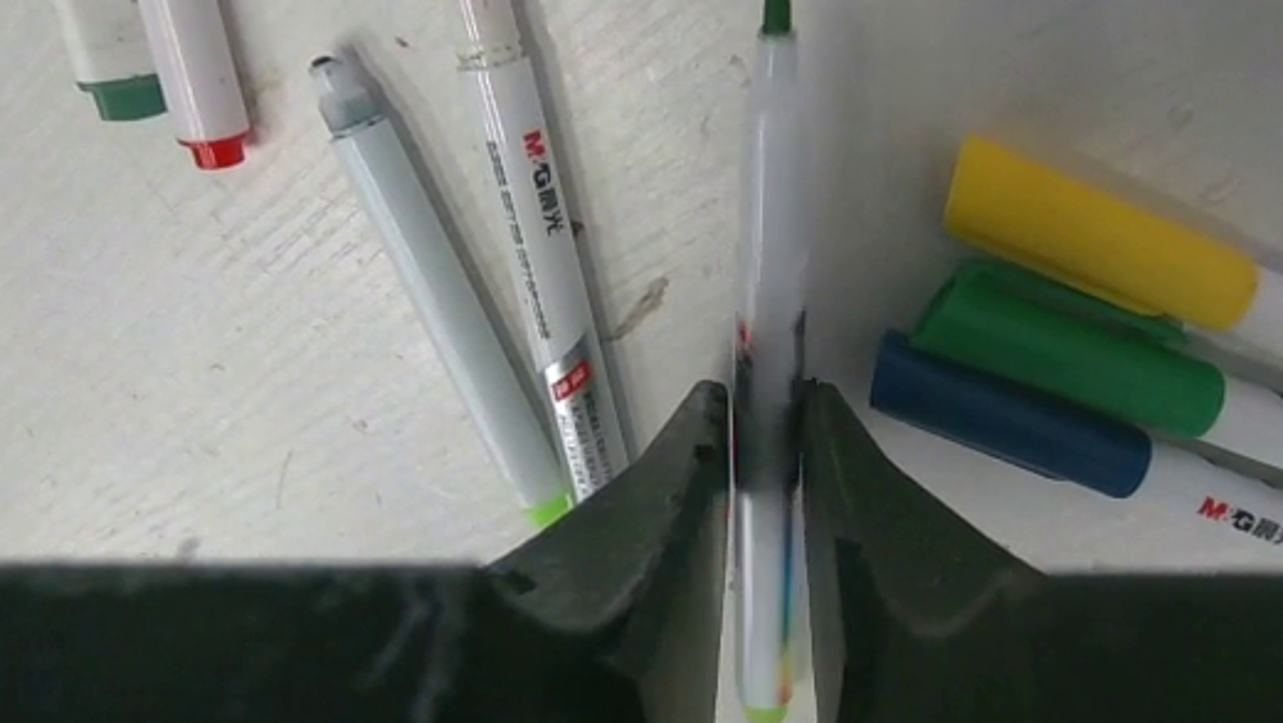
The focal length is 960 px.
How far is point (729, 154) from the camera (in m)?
0.134
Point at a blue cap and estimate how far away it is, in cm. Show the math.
Position in the image: (1022, 428)
Opposite edges: (877, 367), (1142, 473)
Apparent size = sqrt((1142 - 877)^2 + (473 - 367)^2) = 285 px
Actual size ≈ 4.0 cm
Depth = focal length * actual size / apparent size = 960 * 4.0 / 285 = 13.5 cm
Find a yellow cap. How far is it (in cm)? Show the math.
Position in the image: (1015, 208)
Opposite edges: (952, 180), (1246, 308)
Apparent size = sqrt((1246 - 952)^2 + (308 - 180)^2) = 321 px
Actual size ≈ 4.1 cm
Depth = focal length * actual size / apparent size = 960 * 4.1 / 321 = 12.3 cm
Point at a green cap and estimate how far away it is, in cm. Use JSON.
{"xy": [134, 97], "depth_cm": 13.7}
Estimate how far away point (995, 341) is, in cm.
12.9
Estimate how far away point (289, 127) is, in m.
0.144
